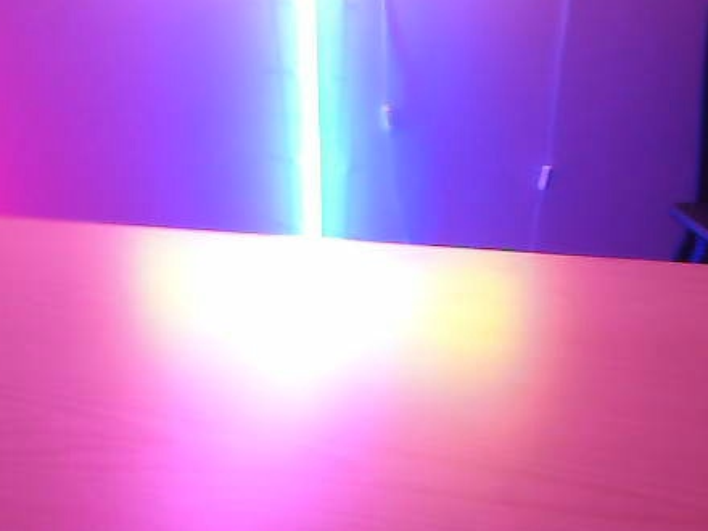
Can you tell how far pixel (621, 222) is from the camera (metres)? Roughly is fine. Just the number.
1.87
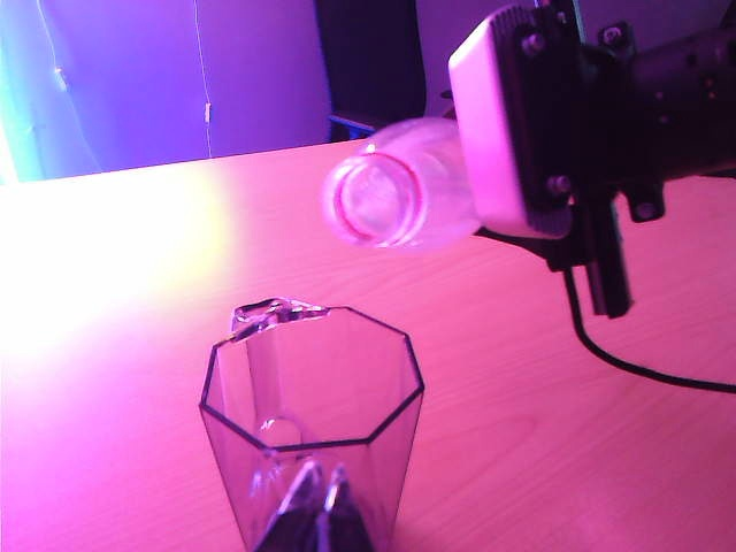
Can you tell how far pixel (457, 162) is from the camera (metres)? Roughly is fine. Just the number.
0.21
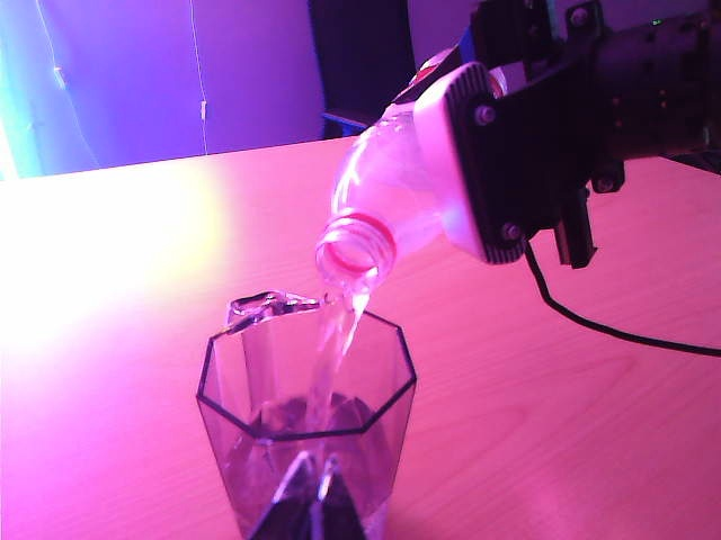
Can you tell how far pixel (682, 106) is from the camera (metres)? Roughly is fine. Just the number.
0.21
